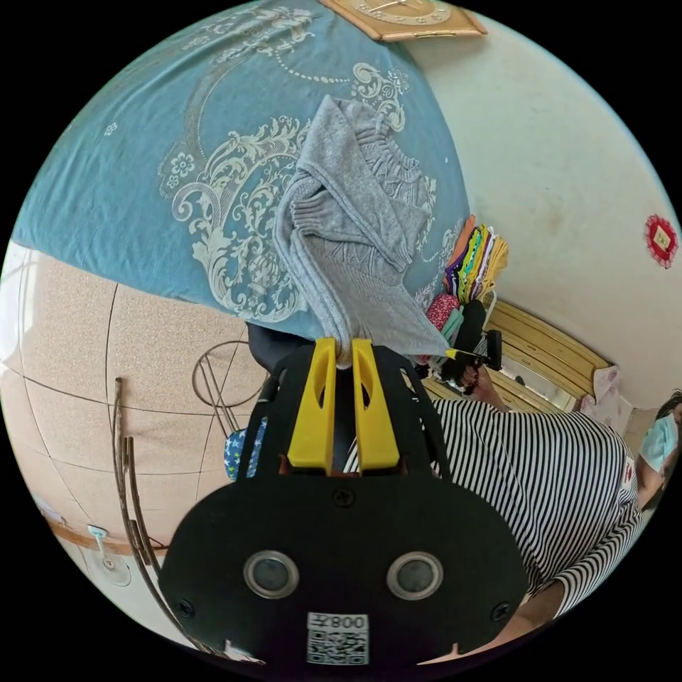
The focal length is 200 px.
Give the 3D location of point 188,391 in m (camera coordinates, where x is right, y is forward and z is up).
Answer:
(-1.202, 1.259, -0.336)

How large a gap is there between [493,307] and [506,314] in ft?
0.624

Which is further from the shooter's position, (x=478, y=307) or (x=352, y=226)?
(x=478, y=307)

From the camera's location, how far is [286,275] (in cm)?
44.3

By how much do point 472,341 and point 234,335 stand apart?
5.235 ft

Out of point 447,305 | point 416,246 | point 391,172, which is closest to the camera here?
point 391,172

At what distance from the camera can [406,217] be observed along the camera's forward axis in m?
0.625

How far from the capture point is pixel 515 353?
1.665 m

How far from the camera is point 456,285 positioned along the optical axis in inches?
44.45

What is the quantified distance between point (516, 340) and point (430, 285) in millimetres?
1550

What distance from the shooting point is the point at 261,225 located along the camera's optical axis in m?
0.355

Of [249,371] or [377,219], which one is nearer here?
[377,219]

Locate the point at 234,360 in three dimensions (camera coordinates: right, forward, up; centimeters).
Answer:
(-85.0, 142.5, -9.9)

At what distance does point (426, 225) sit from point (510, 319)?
1.781 metres

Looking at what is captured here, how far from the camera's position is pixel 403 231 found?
2.117 ft

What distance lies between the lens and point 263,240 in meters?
0.376

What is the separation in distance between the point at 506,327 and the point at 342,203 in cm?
222.8

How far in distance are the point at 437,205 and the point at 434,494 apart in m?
1.085

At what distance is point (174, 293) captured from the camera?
0.297 m

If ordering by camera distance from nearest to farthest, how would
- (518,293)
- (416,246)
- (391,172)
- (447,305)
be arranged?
(391,172), (416,246), (447,305), (518,293)

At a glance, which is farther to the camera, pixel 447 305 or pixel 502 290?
pixel 502 290

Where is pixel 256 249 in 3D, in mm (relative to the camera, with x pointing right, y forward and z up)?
(-184, 375, 210)

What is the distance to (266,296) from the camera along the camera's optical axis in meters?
0.439
